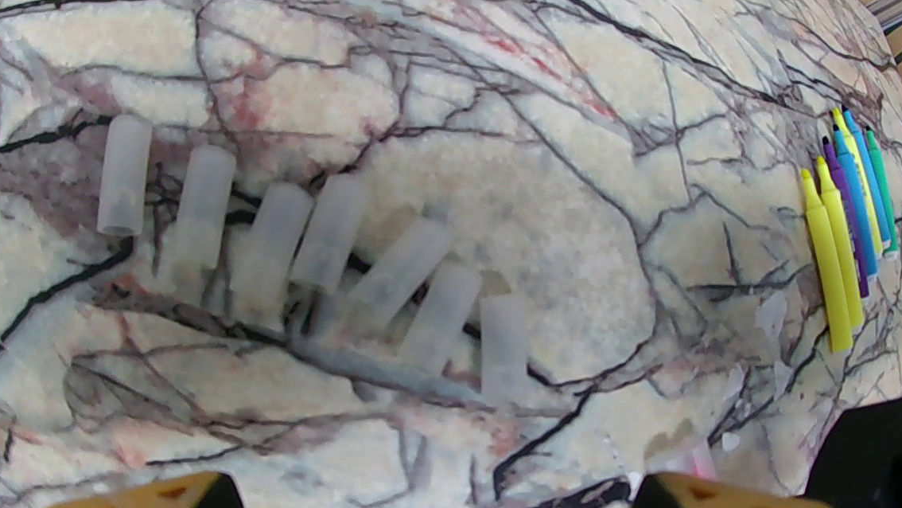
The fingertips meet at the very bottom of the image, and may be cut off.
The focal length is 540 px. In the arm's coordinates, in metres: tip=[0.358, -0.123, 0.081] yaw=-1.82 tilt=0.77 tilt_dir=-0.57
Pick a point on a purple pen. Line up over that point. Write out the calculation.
Purple pen: at (826, 147)
Where the gripper would land: (343, 442)
Offset right in the picture ≈ 0.323 m
Offset up in the picture ≈ 0.157 m
Picture right, in the arm's axes = (cos(yaw), sin(yaw)) = (cos(-1.82), sin(-1.82)) = (-0.247, -0.969)
Picture up, in the arm's axes = (-sin(yaw), cos(yaw)) = (0.969, -0.247)
Move = offset right × picture right + offset up × picture up = 0.323 × (-0.247, -0.969) + 0.157 × (0.969, -0.247) = (0.072, -0.352) m
New position = tip + move = (0.358, -0.123) + (0.072, -0.352) = (0.430, -0.475) m
Distance to move = √(0.072² + (-0.352)²) = 0.359 m
Lined up already (within 0.02 m)? 0.359 ≥ 0.02, so no
